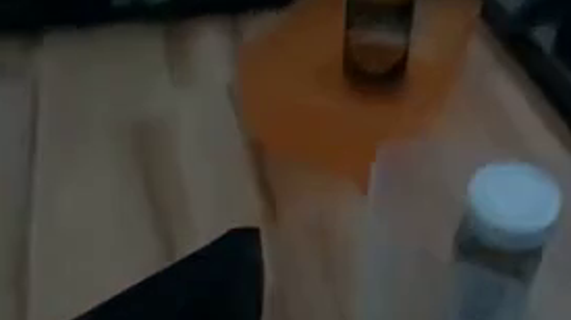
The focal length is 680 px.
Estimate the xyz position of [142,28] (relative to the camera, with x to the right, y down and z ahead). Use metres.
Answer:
(-0.120, -0.114, 0.612)

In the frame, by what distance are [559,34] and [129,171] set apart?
1.306 feet

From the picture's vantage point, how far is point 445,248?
1.392 feet

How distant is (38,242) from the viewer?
0.439 m

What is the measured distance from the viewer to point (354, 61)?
51.8cm

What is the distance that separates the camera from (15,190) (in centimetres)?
47.0

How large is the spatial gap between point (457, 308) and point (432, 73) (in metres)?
0.242

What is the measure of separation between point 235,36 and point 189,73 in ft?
0.208

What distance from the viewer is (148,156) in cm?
49.2

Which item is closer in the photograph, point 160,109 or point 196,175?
point 196,175

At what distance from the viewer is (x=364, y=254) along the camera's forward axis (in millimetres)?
424

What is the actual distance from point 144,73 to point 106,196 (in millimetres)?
135

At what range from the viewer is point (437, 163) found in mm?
484

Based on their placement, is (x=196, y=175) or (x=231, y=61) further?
(x=231, y=61)

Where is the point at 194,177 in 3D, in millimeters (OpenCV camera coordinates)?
(-59, 12, 477)

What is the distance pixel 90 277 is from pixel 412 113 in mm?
251

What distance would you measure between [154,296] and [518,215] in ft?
0.790

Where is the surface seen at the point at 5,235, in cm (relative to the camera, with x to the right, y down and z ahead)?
(-16.4, 4.5, 44.2)

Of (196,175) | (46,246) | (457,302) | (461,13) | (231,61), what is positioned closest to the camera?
(457,302)

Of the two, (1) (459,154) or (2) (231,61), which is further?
(2) (231,61)

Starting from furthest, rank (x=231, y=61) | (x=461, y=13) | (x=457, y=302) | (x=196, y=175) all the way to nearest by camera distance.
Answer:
(x=231, y=61), (x=461, y=13), (x=196, y=175), (x=457, y=302)

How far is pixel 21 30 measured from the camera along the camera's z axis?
60.5cm

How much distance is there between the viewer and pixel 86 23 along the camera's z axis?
0.610 meters
